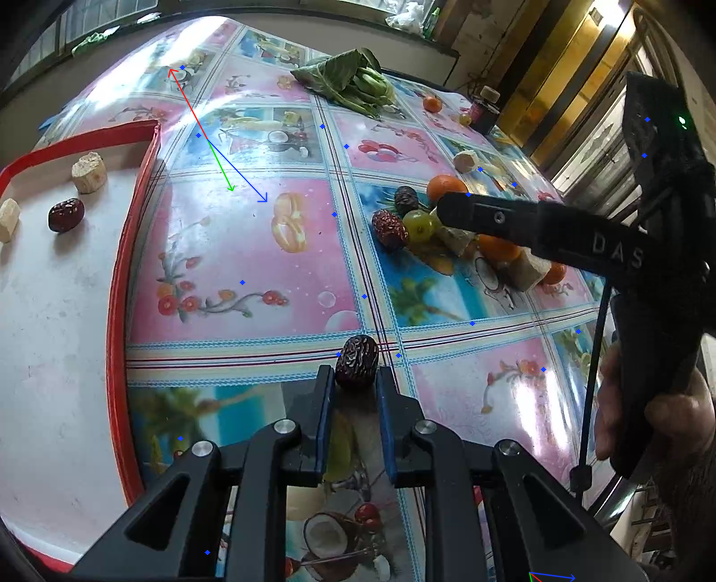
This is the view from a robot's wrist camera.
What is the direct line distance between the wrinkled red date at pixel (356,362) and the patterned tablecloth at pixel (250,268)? 7.8 cm.
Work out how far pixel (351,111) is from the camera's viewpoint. 27.9 cm.
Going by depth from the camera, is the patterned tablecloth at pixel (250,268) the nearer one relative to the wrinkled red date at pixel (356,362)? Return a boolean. False
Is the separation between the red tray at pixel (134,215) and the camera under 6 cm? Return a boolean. False
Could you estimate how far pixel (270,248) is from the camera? 15.4 cm.
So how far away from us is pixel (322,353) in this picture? 13.4 cm.
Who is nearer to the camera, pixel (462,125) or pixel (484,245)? Pixel (484,245).
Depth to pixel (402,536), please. 9.7 cm.
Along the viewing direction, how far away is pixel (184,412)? 10.0 cm.
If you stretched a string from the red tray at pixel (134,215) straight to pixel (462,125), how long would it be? 50.2 cm.
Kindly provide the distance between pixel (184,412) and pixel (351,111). 34.2 cm.
